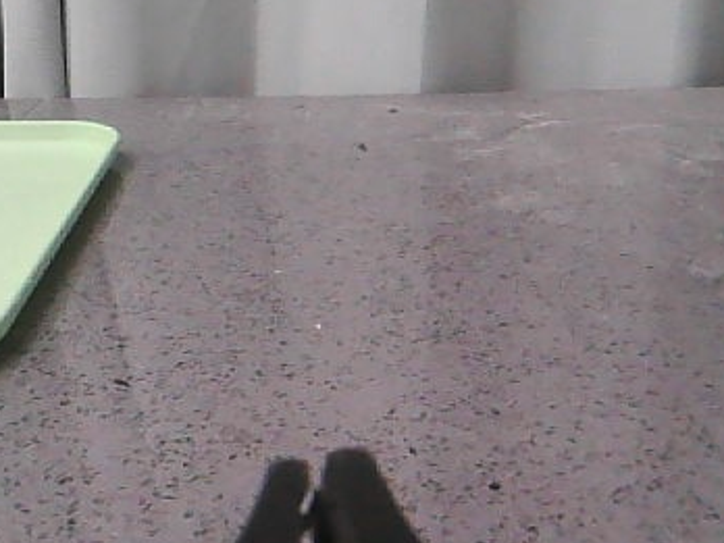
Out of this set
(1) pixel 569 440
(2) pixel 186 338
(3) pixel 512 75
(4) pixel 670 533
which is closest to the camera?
(4) pixel 670 533

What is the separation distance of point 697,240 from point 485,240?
8.7 centimetres

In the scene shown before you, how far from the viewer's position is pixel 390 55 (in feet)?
2.164

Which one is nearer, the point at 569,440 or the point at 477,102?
the point at 569,440

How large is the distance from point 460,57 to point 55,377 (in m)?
0.414

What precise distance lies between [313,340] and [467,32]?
366 millimetres

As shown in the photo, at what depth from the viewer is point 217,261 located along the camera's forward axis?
16.42 inches

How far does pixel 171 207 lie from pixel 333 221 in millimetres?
79

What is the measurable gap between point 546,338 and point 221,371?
0.112m

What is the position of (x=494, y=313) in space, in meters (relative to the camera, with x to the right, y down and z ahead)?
(0.048, 0.015, 0.374)

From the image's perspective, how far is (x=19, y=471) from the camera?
0.285 meters

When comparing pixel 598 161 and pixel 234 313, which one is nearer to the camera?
pixel 234 313

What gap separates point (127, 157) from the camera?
544 millimetres

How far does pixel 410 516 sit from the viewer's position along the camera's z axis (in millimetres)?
269

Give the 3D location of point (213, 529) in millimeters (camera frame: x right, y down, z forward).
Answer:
(-38, 66, 263)

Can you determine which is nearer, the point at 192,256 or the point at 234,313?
the point at 234,313

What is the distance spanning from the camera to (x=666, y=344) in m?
0.353

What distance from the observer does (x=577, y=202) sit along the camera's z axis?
0.475 metres

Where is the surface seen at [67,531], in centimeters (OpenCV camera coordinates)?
(-7.6, 6.7, 26.2)

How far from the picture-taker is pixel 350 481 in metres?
0.105

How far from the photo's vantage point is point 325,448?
0.296 m

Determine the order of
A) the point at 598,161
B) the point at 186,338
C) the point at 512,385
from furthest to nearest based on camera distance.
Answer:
the point at 598,161 > the point at 186,338 > the point at 512,385

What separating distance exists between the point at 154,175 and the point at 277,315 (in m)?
0.173
